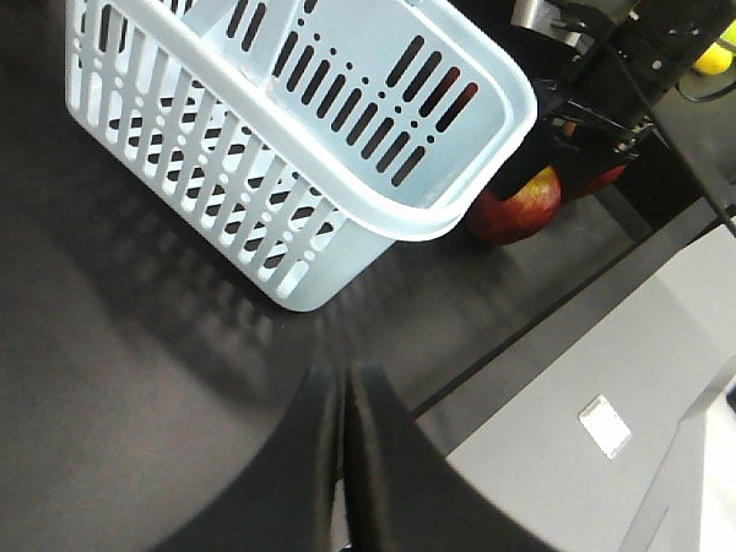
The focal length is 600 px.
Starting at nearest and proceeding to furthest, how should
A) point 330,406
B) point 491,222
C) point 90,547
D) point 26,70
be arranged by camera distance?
point 330,406, point 90,547, point 26,70, point 491,222

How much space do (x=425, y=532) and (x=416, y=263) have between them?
1.342 ft

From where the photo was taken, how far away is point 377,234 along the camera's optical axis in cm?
29.9

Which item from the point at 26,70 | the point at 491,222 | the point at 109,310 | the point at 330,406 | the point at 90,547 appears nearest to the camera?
the point at 330,406

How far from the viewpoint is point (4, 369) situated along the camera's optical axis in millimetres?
300

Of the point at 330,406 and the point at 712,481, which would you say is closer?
the point at 330,406

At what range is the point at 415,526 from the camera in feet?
0.220

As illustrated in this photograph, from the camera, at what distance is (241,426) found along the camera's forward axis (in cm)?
34.3

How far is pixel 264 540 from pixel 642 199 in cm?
66.6

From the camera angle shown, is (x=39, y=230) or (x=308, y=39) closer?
(x=39, y=230)

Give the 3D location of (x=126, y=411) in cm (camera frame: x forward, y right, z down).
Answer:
(31.8, -12.6, 7.1)

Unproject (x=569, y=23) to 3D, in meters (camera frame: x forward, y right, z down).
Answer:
(0.438, 0.145, -0.181)

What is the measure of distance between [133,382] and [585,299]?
0.304 meters

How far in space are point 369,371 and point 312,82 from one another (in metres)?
0.417

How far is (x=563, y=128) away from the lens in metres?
0.426

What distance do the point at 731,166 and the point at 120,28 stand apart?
2.585 feet

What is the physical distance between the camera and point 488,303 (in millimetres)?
485

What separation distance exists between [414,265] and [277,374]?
0.495 ft

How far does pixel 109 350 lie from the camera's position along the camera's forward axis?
0.330 m

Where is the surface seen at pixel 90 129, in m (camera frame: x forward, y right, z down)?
(0.378, -0.177, -0.093)

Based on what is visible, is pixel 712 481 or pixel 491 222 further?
pixel 491 222

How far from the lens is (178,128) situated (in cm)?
32.4

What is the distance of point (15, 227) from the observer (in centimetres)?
34.1
